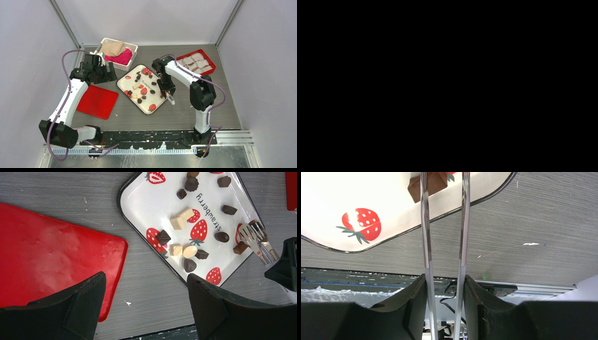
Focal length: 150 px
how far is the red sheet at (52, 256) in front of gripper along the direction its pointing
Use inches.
4.2 inches
